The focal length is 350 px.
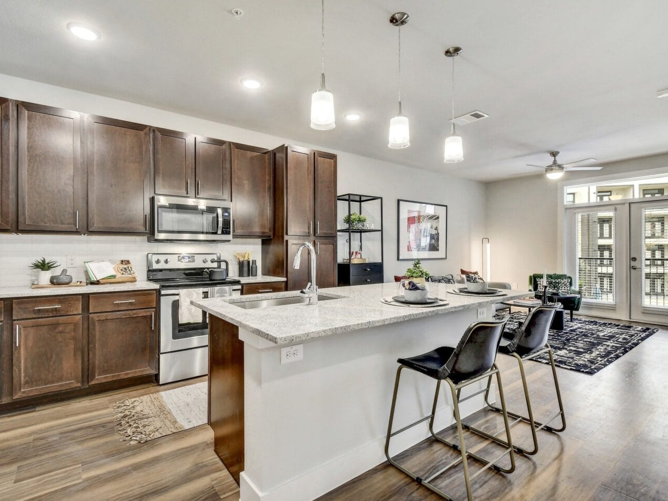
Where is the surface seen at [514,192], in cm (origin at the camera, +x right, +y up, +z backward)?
(385, 123, -766)

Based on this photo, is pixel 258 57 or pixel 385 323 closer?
pixel 385 323

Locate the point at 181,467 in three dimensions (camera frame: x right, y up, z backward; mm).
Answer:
(-877, -1247, -2023)

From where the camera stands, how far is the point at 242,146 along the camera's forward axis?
4071mm

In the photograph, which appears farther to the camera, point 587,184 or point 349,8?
point 587,184

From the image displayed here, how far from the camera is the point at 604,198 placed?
6.57m

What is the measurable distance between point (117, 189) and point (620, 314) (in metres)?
7.90

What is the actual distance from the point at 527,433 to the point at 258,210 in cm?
332

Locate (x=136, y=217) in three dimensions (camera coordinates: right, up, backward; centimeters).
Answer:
(-191, 32, -339)

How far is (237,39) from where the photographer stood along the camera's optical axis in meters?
2.55

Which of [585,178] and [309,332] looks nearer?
[309,332]

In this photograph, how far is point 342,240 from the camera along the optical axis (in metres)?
5.44

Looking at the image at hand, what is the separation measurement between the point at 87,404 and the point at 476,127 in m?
4.95

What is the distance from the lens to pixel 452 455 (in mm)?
2168

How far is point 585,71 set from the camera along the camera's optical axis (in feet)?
10.1

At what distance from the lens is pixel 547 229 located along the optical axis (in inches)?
281

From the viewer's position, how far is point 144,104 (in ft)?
12.0

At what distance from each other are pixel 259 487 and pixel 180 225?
269 cm

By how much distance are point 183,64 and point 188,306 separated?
2.11 metres

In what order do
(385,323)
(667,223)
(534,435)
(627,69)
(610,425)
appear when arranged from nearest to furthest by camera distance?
(385,323)
(534,435)
(610,425)
(627,69)
(667,223)

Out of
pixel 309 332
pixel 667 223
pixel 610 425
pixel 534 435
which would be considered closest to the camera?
pixel 309 332

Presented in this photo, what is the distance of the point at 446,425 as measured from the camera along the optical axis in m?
2.51

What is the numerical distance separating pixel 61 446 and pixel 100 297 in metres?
1.15
